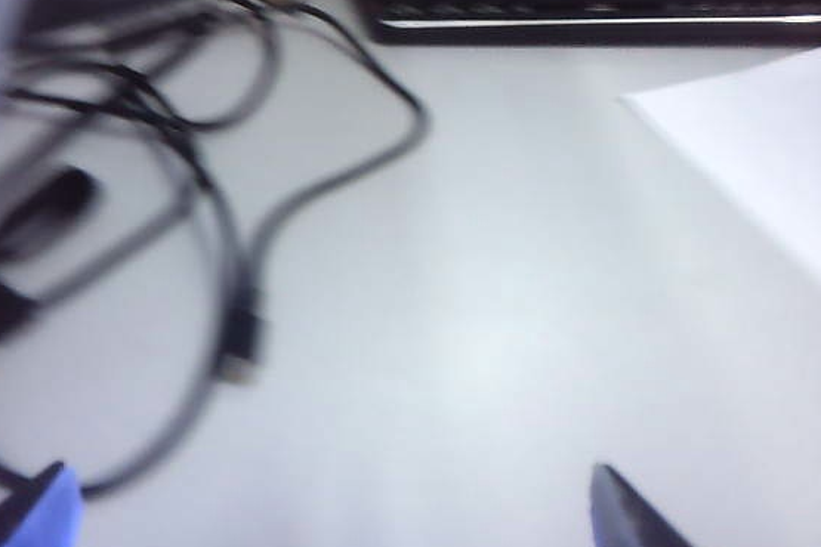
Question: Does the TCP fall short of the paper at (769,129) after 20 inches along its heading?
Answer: no

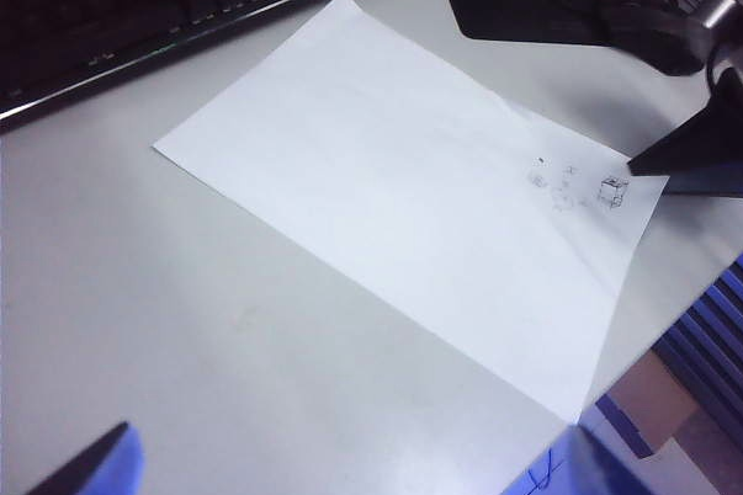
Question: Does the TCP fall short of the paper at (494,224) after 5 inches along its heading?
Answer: yes

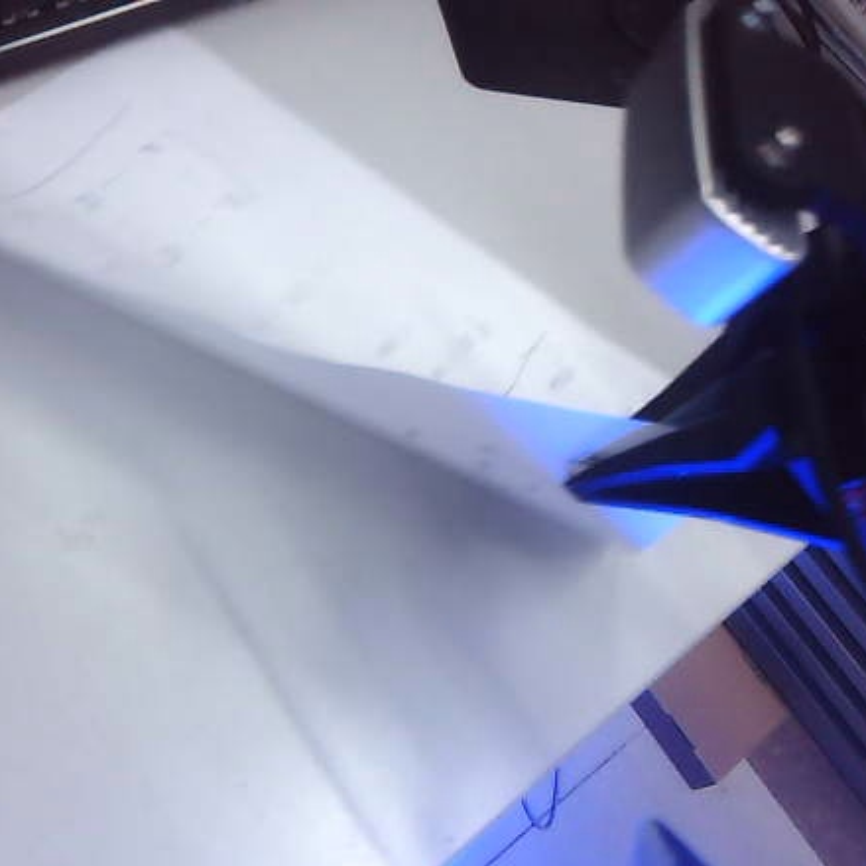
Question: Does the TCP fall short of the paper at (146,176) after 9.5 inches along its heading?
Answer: yes

